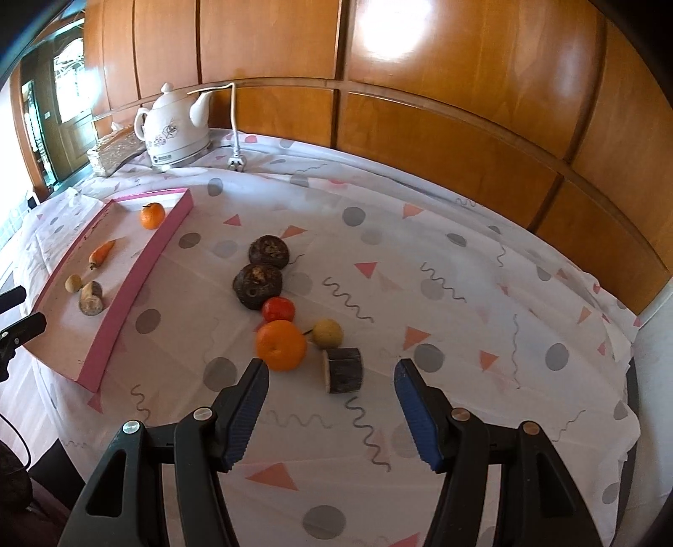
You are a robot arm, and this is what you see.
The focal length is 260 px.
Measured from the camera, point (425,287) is 28.3cm away.
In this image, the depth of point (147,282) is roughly 24.9cm.
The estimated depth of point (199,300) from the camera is 24.4cm.
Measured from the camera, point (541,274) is 26.5cm away.
